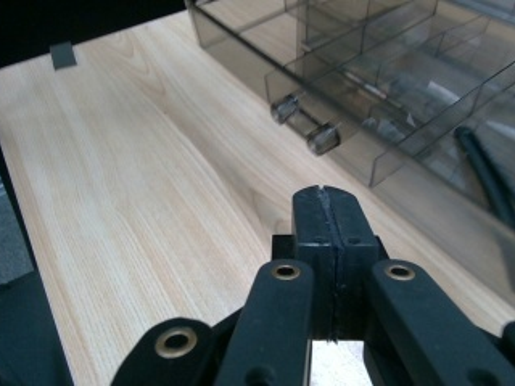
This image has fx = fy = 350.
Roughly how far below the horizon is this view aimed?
50 degrees
